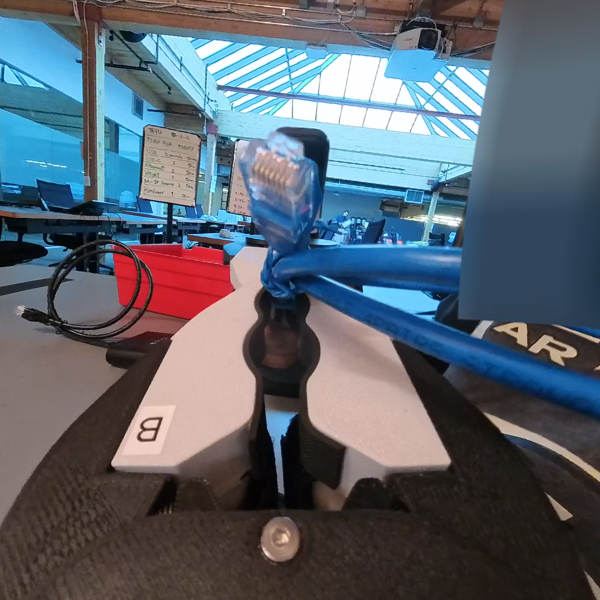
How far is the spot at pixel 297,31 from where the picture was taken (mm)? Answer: 3850
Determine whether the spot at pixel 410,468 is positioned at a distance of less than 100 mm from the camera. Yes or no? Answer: yes
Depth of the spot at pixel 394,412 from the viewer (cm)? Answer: 7.4
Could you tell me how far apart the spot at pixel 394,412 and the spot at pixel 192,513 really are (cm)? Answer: 4.5
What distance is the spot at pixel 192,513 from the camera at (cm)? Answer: 5.1
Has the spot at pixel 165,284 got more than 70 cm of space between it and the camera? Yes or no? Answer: no
